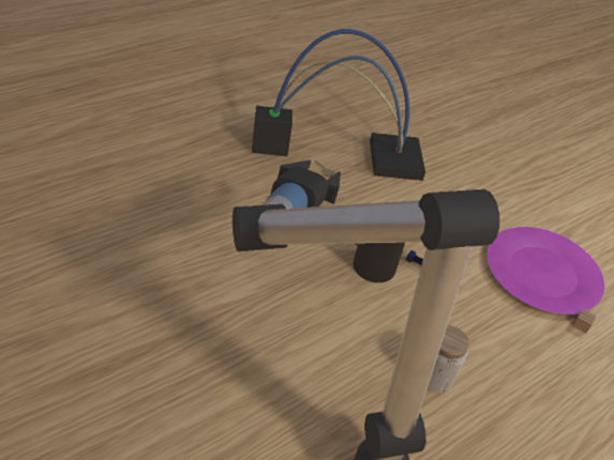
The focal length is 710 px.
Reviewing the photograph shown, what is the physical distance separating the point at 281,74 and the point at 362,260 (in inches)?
28.06

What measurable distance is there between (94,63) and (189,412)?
1019 millimetres

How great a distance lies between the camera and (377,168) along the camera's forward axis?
1.568 m

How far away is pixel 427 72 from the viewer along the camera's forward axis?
195.4 cm

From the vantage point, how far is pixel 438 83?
1917mm

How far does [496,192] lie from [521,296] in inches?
13.03

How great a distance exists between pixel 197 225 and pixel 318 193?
38.7 centimetres

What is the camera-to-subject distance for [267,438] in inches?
42.56

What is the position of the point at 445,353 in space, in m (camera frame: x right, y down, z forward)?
(0.218, 0.195, 1.114)

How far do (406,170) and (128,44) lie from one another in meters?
0.816

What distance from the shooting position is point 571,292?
1.394 metres

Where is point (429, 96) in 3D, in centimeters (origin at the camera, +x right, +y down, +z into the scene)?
(32.2, -35.2, 186.2)

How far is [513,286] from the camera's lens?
1.375 meters

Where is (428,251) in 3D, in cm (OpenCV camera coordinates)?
(13.5, 2.5, 78.9)

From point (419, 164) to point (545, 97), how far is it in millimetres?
578

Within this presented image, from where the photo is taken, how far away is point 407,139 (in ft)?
5.430

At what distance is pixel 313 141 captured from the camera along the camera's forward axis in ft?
5.406

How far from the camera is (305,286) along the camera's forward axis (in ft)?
4.322
